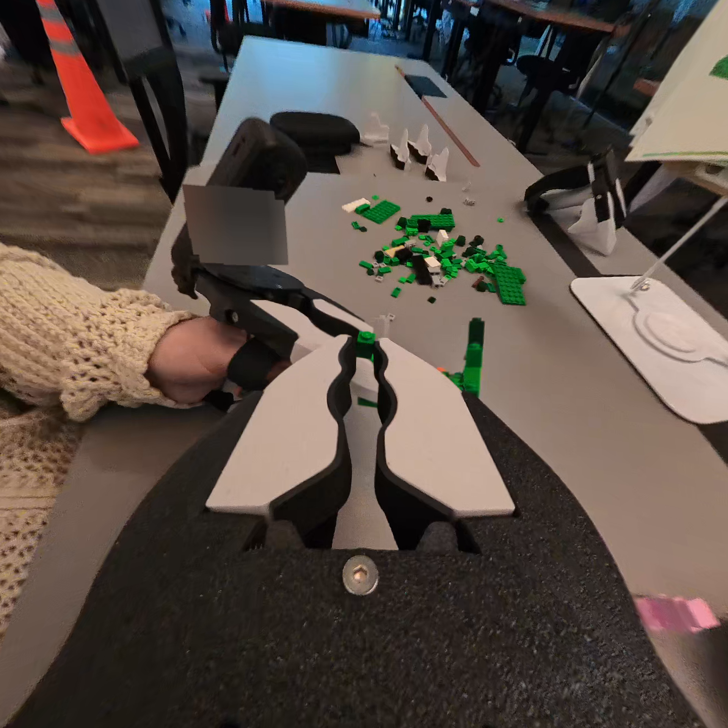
How far away does the point at 387,75 sit from the point where this was shot? (in inches) -> 44.0 inches.
Could you estimate how far the point at 245,456 is from the camera? (in inches) -> 2.9 inches.
How far away does the point at 327,548 sit from the point where this was shot? (in inches) -> 8.4 inches.
How far is the point at 695,0 from me, looking through this camera? (in inches) -> 118.7 inches.
Relative to the camera, is the point at 113,433 farther off than the point at 256,408? Return a boolean. -> True
Measure how far the point at 245,456 and the point at 327,548 are from each other. (in inches) -> 6.9 inches.
Roughly how far is the point at 256,408 from the point at 695,0 in the actual scene? (in inches) -> 224.2 inches.
